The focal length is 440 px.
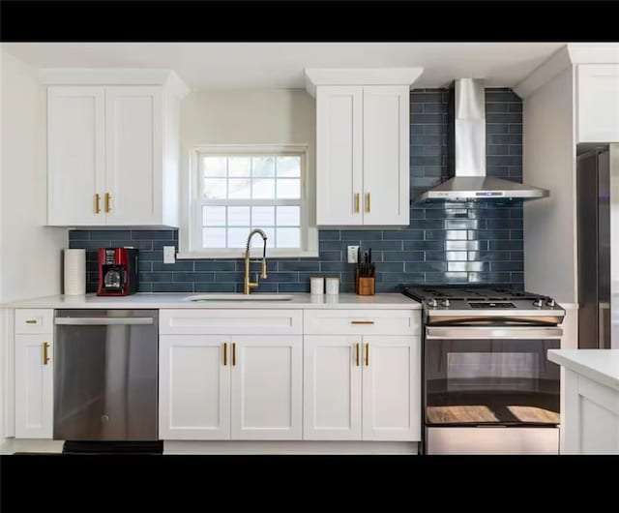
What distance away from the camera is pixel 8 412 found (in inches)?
99.0

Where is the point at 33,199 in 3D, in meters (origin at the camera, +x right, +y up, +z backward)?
(-1.74, 0.36, -2.76)

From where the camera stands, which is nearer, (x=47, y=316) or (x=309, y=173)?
(x=47, y=316)

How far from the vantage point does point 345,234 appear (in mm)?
3137

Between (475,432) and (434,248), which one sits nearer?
(475,432)

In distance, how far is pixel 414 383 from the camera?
2492mm

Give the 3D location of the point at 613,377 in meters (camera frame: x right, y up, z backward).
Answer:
(0.71, -0.28, -1.02)

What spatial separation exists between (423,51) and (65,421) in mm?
2956

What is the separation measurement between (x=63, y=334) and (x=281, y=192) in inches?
66.0

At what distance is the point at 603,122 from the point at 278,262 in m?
2.17

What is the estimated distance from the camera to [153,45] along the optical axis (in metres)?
2.52

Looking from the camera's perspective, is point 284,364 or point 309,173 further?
point 309,173

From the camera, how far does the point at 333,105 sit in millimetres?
2795

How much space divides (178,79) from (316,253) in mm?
1487

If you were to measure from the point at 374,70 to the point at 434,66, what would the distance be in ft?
1.23

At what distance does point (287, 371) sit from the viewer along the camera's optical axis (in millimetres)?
2504

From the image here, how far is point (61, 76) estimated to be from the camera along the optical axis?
9.07ft

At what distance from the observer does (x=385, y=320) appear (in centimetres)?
251

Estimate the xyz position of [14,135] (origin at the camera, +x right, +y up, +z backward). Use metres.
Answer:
(-1.76, 0.72, -2.61)

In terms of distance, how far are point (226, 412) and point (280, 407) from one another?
31 cm

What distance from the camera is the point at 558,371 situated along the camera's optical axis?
2396 millimetres
